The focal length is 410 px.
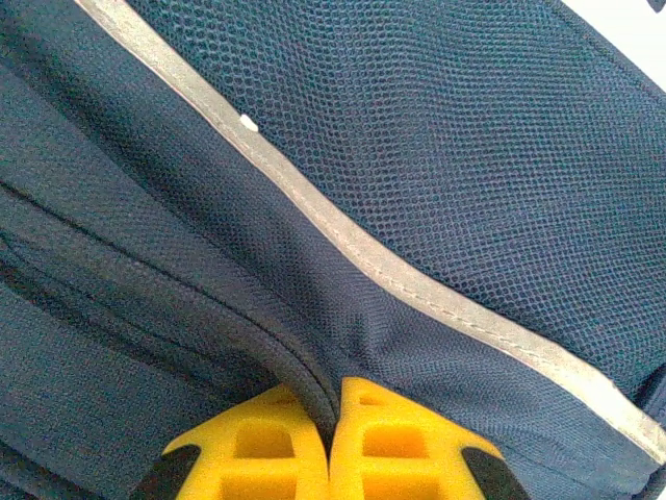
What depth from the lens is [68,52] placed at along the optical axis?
7.5 cm

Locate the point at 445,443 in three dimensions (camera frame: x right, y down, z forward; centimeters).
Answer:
(1.9, 3.0, 6.5)

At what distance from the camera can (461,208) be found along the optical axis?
102 millimetres

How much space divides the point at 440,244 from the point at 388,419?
4.5 cm

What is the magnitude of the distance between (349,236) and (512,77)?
0.068m

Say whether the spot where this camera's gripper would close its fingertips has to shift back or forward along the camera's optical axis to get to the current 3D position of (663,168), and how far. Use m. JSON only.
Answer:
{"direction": "forward", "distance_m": 0.030}

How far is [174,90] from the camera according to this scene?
0.080 meters

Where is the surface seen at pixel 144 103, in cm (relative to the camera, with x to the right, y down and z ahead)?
(-3.5, -2.9, 7.9)

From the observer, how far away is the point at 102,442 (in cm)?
8.4

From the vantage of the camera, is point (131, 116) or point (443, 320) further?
point (443, 320)

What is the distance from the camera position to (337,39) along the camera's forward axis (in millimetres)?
94

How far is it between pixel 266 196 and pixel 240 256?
0.014m

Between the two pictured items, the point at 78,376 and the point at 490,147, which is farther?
the point at 490,147

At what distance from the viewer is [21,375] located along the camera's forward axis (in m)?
0.080

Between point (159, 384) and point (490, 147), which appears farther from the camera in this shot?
point (490, 147)

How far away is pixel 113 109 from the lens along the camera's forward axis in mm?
78

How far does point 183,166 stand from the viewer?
8.3cm

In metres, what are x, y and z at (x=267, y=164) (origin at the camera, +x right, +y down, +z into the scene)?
(-0.012, -0.019, 0.087)

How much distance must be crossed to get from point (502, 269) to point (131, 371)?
0.294 ft

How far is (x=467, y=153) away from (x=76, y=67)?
0.089 meters

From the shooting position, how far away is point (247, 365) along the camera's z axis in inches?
3.51

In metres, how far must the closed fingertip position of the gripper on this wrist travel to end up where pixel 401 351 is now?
0.021

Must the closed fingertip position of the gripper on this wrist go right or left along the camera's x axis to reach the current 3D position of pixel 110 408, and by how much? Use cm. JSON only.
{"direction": "left", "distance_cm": 4.5}

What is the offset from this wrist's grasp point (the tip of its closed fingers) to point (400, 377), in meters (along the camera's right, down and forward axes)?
(0.017, -0.004, 0.004)
